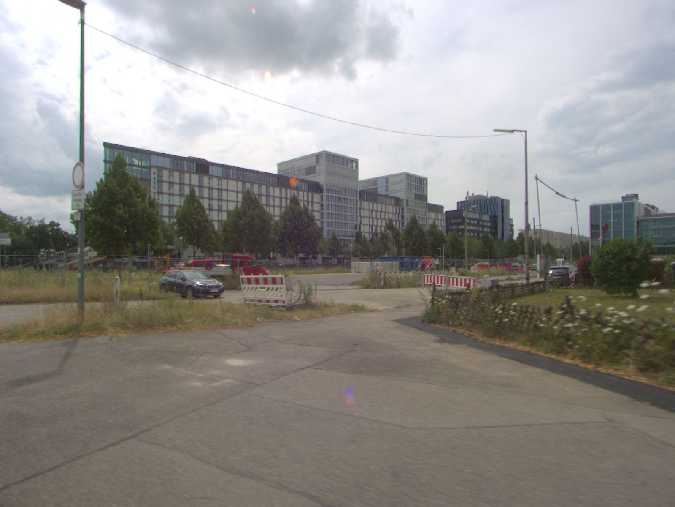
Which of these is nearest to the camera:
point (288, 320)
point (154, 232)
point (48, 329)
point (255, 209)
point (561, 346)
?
point (561, 346)

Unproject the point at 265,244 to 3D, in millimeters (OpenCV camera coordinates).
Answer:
(-11391, -1291, 65031)

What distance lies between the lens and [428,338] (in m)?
8.32

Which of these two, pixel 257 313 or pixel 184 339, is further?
pixel 257 313

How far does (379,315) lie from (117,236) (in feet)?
158

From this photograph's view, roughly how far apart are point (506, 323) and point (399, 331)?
2242 millimetres

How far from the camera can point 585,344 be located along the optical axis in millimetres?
6038

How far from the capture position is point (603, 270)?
1544 centimetres

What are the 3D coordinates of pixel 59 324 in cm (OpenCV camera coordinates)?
(-606, 149, 870)

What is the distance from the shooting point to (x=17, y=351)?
22.5 ft

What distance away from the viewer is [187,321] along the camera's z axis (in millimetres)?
9404

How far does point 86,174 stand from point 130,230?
44.4 meters

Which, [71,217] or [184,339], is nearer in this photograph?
[184,339]

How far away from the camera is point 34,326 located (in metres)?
8.79

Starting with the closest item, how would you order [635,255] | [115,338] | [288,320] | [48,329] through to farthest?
[115,338] < [48,329] < [288,320] < [635,255]

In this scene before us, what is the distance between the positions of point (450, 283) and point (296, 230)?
47181 millimetres

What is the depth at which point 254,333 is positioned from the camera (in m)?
8.53

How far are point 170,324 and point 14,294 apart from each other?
1288 cm

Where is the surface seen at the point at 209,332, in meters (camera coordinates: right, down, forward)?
(-2.76, 1.63, 8.74)

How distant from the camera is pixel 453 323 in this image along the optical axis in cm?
962

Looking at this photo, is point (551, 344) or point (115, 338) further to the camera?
point (115, 338)

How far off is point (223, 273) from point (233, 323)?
20.8 meters

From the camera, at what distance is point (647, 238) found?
1472cm
